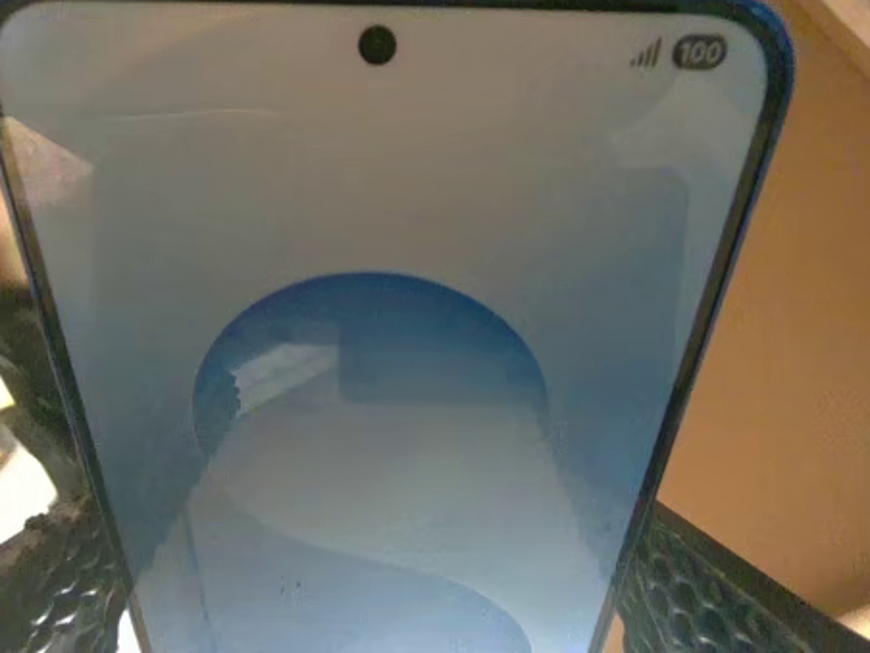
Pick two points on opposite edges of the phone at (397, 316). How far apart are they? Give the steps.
Actual span ≈ 7.5 cm
Opposite edges: (41, 310), (711, 323)
Apparent span = √((711 − 41)² + (323 − 310)²) = 670 px
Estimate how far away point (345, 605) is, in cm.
9.3
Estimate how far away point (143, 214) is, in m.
0.06
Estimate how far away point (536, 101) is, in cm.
6.0
